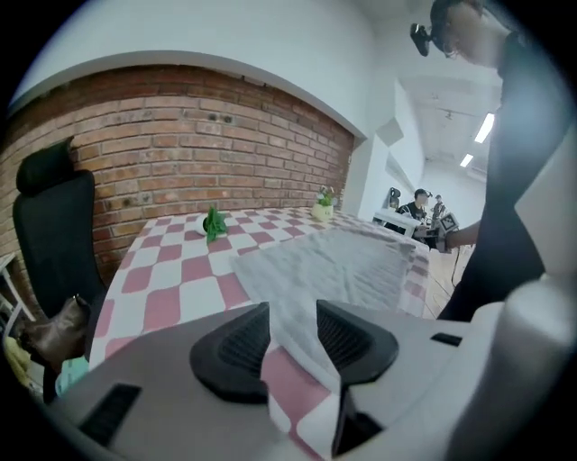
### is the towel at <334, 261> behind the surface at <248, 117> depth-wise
No

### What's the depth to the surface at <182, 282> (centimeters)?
21.6 centimeters

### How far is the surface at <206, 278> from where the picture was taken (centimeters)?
24.0 centimeters

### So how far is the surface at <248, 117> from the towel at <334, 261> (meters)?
0.758 meters

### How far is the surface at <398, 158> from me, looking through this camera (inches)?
60.0 inches

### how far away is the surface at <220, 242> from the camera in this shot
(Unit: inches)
14.7 inches

